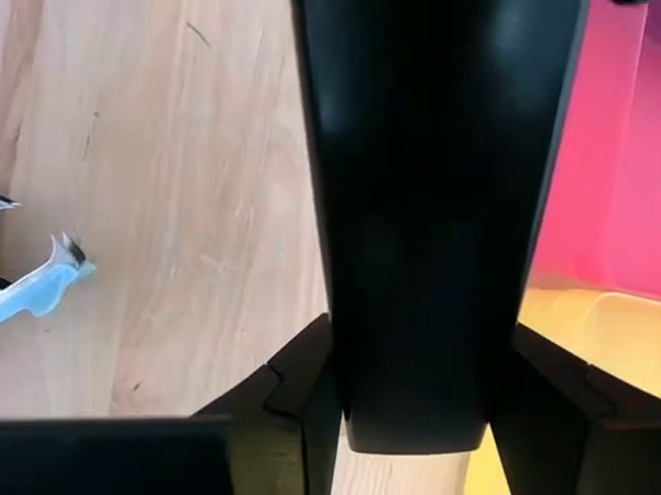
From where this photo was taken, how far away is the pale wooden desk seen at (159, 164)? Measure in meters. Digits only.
0.194
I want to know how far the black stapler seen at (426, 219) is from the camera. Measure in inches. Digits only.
2.5
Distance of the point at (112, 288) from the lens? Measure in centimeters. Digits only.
19.0
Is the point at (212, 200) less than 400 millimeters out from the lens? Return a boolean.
true
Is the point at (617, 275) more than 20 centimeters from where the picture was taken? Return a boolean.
true
